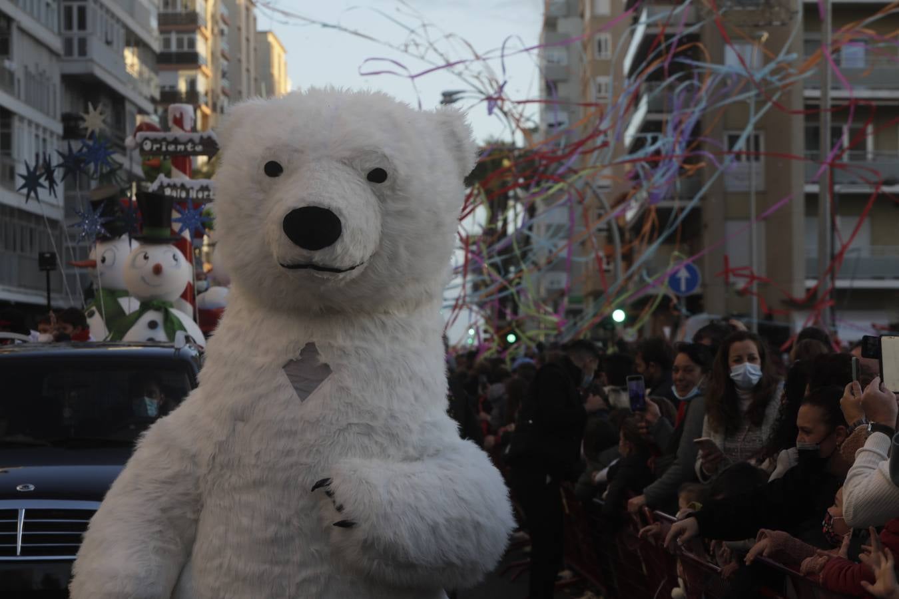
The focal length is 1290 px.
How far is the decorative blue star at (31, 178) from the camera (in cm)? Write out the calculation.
Opposite edges: (36, 160), (36, 201)
Actual span: about 35.9 cm
Span in pixels = 201 - 160 = 41 px
Depth = focal length * actual span / span in pixels = 1290 * 35.9 / 41 = 1129.5 cm
